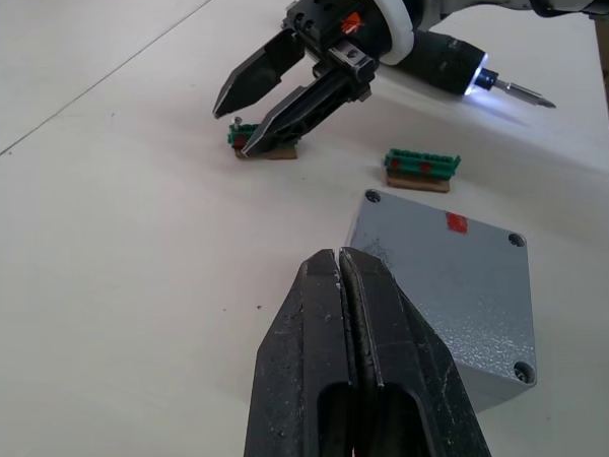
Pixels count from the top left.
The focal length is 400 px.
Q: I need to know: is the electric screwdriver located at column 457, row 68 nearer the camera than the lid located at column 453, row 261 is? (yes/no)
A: no
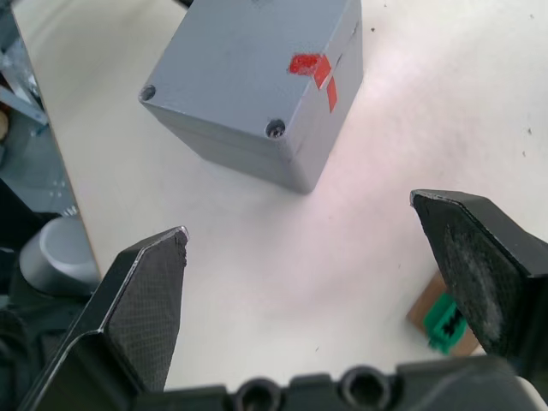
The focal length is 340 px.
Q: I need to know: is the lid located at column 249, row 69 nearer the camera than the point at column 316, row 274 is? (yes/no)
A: yes
